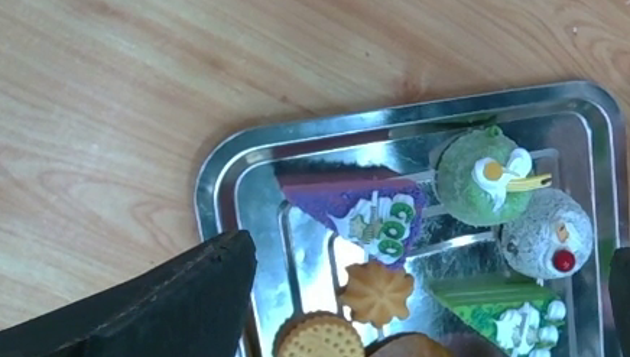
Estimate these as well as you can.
distance camera the purple cake near (373,213)
Give it in millimeters. Leave out the unit.
Answer: 314
How far off is the green cake near (510,320) from whoever took this picture, in millimeters? Leave out the unit.
Answer: 339
If I'm looking through this camera, how far away is pixel (334,152), in millimeters? Leave out the unit.
Answer: 342
Checking: how far is the green cake near (510,320) from the purple cake near (373,213), in millimeters? Leave out the unit.
Answer: 105
How far into the scene is pixel (480,16), counting from the camera, in millimeters? Leave out the unit.
Answer: 348
depth from camera for pixel (143,255)
Give it in millimeters. Leave out the unit.
Answer: 335
